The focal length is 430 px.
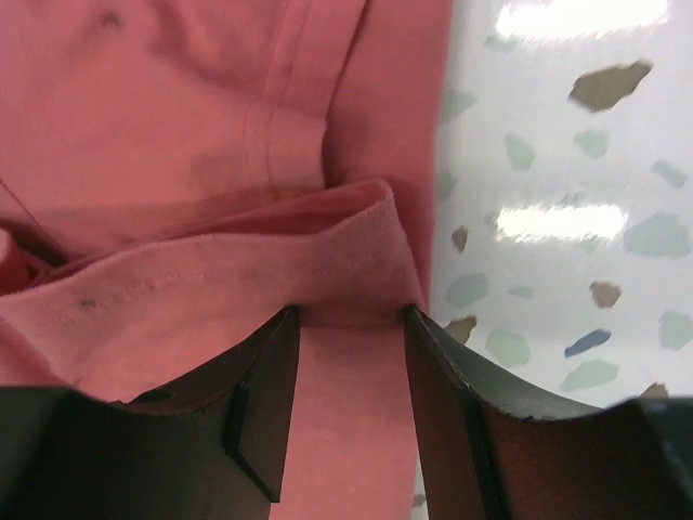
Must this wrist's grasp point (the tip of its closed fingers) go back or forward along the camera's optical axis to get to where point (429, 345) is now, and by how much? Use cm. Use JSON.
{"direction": "back", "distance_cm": 4.1}

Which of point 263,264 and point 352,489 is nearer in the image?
point 263,264

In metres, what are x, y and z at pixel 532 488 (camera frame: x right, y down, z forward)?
(0.022, 0.028, 0.052)

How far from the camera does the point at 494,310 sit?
150mm

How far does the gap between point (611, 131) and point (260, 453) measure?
0.12 metres

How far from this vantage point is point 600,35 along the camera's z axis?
0.11 m

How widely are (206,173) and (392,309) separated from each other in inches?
3.07

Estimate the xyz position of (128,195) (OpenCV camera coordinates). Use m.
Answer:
(-0.080, -0.025, 0.150)

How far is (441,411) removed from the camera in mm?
90

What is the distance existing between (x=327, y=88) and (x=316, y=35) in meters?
0.01

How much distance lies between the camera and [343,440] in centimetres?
17.8

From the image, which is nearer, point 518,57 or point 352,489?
point 518,57

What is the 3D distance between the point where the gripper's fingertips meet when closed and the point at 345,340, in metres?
0.01

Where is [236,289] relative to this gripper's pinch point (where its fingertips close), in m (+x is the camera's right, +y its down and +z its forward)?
(-0.040, -0.010, 0.001)

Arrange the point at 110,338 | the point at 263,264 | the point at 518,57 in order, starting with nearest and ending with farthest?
1. the point at 518,57
2. the point at 263,264
3. the point at 110,338

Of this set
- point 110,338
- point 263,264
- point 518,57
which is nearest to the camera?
point 518,57

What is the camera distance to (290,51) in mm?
123

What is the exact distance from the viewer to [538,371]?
15.8cm

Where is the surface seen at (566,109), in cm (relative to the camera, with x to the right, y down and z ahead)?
(6.0, -4.4, 11.9)

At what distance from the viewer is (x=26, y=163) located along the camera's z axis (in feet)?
0.50

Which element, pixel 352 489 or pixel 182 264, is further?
pixel 352 489

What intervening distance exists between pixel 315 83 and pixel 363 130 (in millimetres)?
19

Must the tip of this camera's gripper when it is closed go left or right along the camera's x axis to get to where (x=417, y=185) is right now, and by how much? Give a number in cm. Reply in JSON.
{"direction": "right", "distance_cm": 2.1}

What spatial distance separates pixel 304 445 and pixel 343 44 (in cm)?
15.3

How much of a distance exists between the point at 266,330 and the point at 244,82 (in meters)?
0.07

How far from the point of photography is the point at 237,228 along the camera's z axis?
0.14 metres

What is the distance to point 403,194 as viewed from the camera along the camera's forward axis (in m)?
0.14
